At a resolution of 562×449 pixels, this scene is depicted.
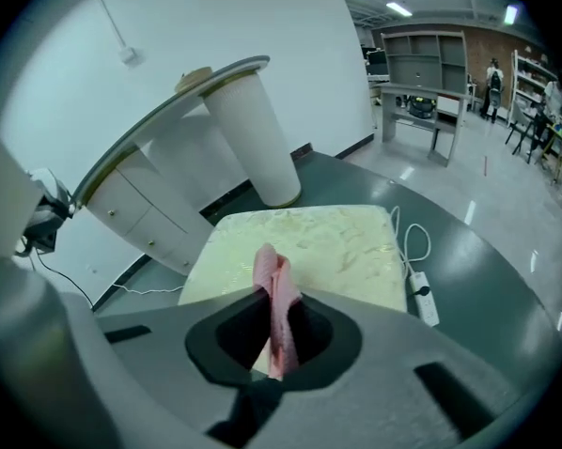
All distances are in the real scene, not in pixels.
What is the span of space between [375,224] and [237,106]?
2.089 ft

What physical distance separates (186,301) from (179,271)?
709mm

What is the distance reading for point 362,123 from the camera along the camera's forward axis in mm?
1346

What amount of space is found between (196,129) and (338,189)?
1039mm

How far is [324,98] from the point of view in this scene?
3.232 ft

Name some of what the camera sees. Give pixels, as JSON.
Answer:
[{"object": "pink cloth", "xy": [273, 289]}]

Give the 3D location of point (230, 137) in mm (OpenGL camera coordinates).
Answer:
(-239, 413, -576)

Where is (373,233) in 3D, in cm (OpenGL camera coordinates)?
(12.4, -1.3, -17.2)

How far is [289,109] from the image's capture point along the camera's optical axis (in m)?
0.94

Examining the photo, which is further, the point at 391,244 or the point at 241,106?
the point at 241,106

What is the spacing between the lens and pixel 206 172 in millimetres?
959

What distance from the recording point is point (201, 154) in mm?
868

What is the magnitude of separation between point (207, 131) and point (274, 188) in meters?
0.65

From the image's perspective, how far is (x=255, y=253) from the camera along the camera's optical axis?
21.9cm

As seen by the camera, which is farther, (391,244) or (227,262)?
(227,262)

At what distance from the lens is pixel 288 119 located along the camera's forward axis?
989 millimetres

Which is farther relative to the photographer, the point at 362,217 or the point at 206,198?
the point at 206,198

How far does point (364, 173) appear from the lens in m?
0.84
